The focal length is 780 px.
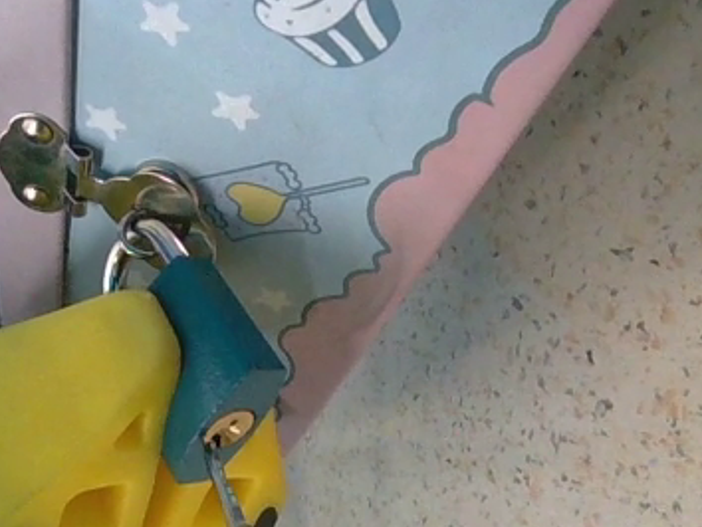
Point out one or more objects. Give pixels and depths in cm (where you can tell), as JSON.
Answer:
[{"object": "key", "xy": [236, 516]}, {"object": "hasp", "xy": [66, 171], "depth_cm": 11.6}, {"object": "padlock", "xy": [217, 353], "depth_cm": 10.5}, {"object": "printed tin", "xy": [413, 54], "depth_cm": 9.7}]

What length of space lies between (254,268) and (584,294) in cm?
9.4

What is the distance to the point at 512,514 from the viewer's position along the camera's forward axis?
0.709ft

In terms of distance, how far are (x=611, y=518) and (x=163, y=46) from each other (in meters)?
0.144

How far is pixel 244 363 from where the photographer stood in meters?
0.102

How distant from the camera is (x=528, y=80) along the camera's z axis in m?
0.097

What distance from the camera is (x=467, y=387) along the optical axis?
235mm

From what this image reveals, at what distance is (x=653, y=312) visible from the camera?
16.9 cm

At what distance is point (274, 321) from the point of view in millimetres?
131

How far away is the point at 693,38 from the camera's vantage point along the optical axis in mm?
158

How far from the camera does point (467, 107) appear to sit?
0.100 m

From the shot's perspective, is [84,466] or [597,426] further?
[597,426]

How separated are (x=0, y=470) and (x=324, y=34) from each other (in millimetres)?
70

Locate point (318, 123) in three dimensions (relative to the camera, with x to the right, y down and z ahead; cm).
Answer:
(-0.5, -1.8, 10.5)

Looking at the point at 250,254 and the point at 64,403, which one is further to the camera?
the point at 250,254

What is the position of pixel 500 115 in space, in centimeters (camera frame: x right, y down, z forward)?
(1.8, -1.8, 10.1)

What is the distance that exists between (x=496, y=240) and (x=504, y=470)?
0.064 meters

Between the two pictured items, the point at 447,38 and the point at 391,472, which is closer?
the point at 447,38
